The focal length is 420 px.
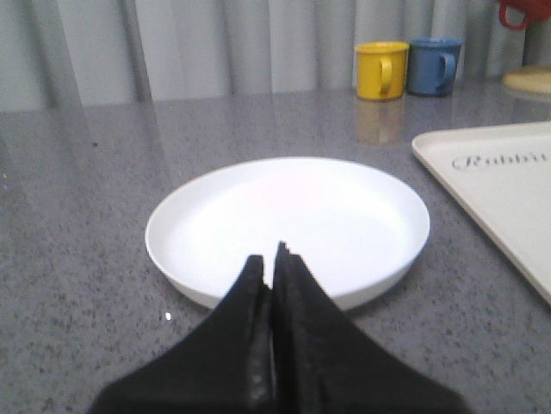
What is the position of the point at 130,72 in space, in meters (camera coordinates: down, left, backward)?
(-0.187, 0.237, -0.691)

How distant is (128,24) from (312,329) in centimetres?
70.0

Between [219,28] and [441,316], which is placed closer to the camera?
[441,316]

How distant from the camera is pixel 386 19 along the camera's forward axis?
658mm

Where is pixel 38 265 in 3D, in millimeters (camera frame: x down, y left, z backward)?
(51, 158, -282)

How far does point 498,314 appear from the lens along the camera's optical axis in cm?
21.4

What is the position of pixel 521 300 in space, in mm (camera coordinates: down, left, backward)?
(59, -127, -221)

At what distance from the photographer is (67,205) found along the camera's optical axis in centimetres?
36.3

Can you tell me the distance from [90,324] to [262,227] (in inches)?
4.97

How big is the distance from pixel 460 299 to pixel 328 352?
18.1 centimetres

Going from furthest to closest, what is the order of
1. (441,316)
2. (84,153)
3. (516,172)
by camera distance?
(84,153), (516,172), (441,316)

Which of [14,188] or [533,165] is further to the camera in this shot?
[14,188]

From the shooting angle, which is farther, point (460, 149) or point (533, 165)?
point (460, 149)

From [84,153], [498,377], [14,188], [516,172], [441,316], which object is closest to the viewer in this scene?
[498,377]

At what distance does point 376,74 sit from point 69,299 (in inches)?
19.24

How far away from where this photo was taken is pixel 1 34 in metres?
0.645

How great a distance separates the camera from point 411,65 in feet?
2.009

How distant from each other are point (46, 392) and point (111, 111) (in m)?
0.538

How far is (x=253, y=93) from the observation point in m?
0.714

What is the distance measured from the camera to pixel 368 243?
276 millimetres

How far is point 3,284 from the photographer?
26.6 cm

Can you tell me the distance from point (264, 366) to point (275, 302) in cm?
4.0

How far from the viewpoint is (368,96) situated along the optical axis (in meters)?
0.618
